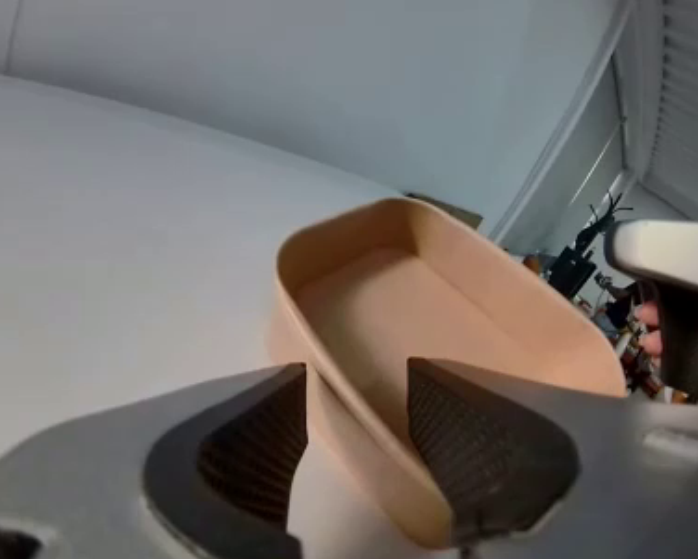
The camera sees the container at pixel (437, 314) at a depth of 174 millimetres.
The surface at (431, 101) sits 690 millimetres from the camera.
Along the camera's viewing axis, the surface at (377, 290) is 174 millimetres out.
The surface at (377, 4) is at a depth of 435 millimetres.
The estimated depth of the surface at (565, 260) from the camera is 2420 millimetres.
